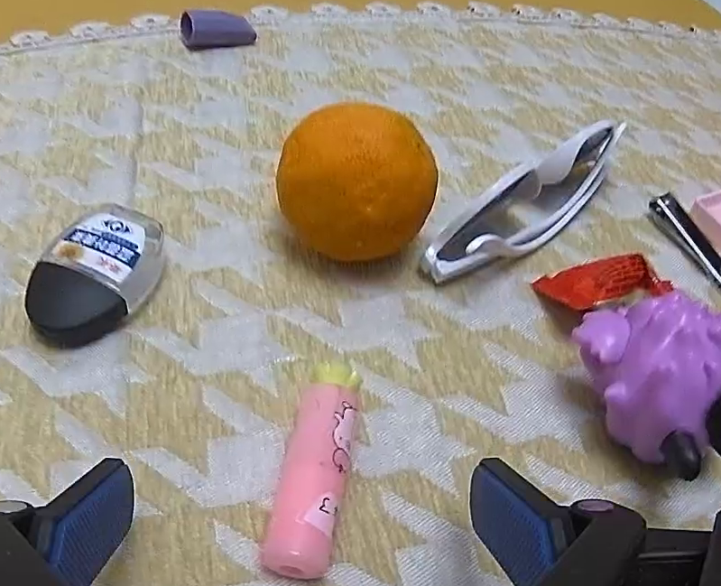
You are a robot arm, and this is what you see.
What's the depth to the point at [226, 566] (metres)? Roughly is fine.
~0.16 m
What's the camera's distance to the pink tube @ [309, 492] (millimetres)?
~164 mm
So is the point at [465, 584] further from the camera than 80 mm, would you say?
yes
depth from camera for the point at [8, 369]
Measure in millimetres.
~190 mm
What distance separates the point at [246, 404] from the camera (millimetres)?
~196 mm
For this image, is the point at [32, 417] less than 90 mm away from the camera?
no
